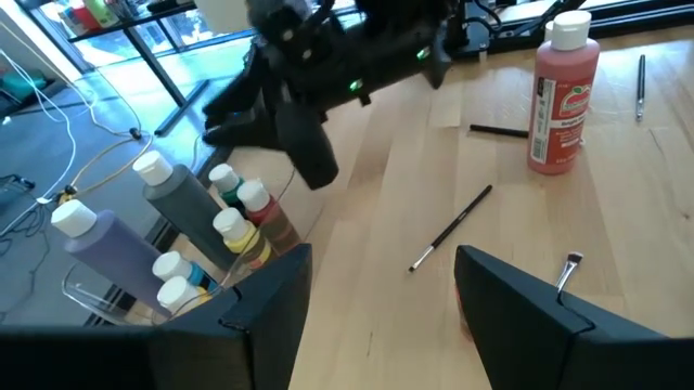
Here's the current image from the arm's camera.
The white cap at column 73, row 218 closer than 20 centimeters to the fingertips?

no

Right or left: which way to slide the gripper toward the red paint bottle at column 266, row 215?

left

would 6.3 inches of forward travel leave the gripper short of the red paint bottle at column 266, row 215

yes

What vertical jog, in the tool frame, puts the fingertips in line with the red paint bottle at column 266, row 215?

down: 8.7 centimeters

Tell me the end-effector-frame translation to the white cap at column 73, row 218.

left: 25.5 centimeters; down: 6.5 centimeters; forward: 18.4 centimeters

